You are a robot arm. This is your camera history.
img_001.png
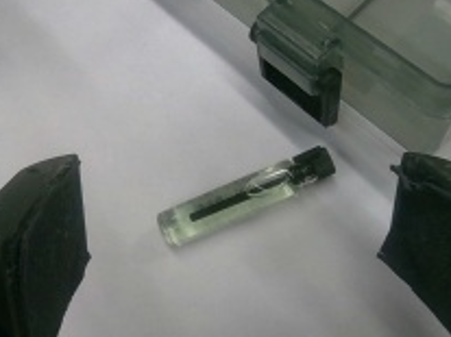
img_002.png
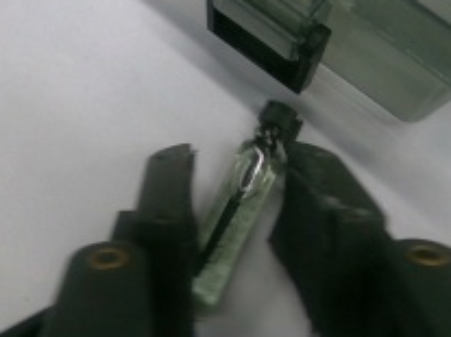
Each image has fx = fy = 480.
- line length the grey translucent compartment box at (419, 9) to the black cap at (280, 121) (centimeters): 4
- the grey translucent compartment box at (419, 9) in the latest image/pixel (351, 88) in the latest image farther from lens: pixel (351, 88) in the latest image
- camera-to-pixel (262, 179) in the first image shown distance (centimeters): 13
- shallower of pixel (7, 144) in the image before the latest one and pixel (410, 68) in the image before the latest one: pixel (410, 68) in the image before the latest one
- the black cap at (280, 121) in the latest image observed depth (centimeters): 11
